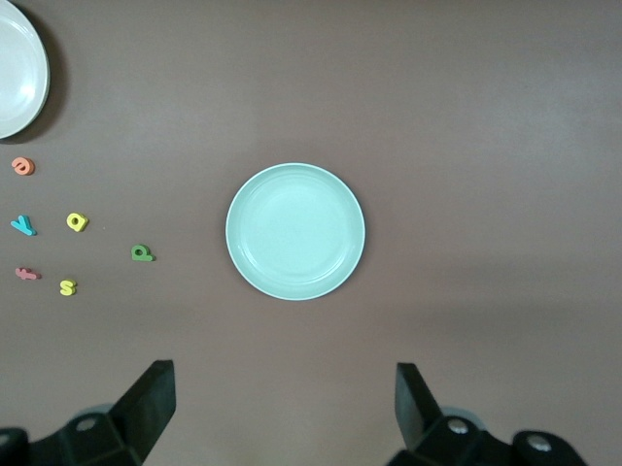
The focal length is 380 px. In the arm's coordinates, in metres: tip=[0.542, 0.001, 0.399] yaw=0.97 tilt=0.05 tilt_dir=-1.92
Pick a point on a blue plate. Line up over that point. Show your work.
Blue plate: pixel (294, 218)
Going straight down, the gripper lands at: (317, 240)
Offset right in the picture ≈ -0.033 m
Offset up in the picture ≈ 0.032 m
Picture right, in the arm's axes = (cos(yaw), sin(yaw)) = (cos(0.97), sin(0.97)) = (0.565, 0.825)
Picture up, in the arm's axes = (-sin(yaw), cos(yaw)) = (-0.825, 0.565)
Move = offset right × picture right + offset up × picture up = -0.033 × (0.565, 0.825) + 0.032 × (-0.825, 0.565) = (-0.045, -0.009) m
Target = tip + move = (0.542, 0.001) + (-0.045, -0.009) = (0.497, -0.008) m
Length of the move = √((-0.045)² + (-0.009)²) = 0.046 m
Lined up to begin with (within 0.02 m)? 0.046 ≥ 0.02, so no
